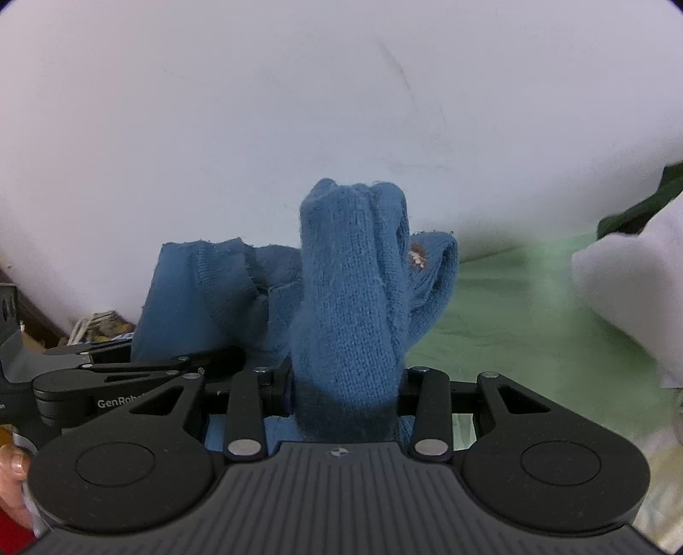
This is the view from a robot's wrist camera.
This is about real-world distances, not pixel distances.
the spot at x=606, y=176–the spot at x=153, y=203 distance: 0.52 meters
more distant of the spot at x=153, y=203 / the spot at x=240, y=144: The spot at x=153, y=203
spatial distance the spot at x=240, y=144 to the spot at x=551, y=284: 0.32 meters
